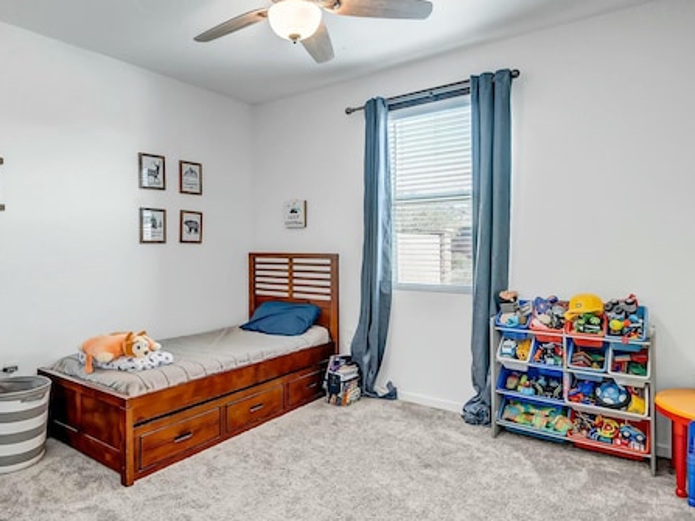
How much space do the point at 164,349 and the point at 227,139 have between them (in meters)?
2.06

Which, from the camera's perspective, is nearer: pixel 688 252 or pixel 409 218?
pixel 688 252

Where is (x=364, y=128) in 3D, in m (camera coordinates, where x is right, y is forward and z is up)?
(0.13, 3.97, 1.10)

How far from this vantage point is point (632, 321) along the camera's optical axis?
2818 mm

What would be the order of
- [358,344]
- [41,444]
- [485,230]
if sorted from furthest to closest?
1. [358,344]
2. [485,230]
3. [41,444]

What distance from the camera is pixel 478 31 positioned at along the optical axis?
3.19 meters

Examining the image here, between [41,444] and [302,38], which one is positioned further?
[41,444]

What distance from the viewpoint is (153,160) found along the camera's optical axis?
3702 mm

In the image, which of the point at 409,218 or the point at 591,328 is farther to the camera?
the point at 409,218

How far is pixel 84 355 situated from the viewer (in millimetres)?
2866

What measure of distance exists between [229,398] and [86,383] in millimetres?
862

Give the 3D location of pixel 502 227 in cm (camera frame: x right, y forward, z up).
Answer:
(101, 327, 22)

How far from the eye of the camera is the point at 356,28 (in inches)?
120

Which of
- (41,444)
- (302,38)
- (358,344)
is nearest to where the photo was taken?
(302,38)

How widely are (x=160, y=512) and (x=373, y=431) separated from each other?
57.4 inches

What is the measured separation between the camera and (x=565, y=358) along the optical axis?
9.56 feet

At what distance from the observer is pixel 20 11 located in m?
2.63

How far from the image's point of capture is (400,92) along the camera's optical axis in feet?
12.4

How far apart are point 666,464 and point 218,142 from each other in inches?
156

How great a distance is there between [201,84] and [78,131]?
1.19m

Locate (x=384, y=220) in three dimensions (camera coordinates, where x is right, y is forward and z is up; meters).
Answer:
(0.28, 3.77, 0.32)

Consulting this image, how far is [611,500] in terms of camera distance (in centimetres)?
244

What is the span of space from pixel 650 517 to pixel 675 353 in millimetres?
988
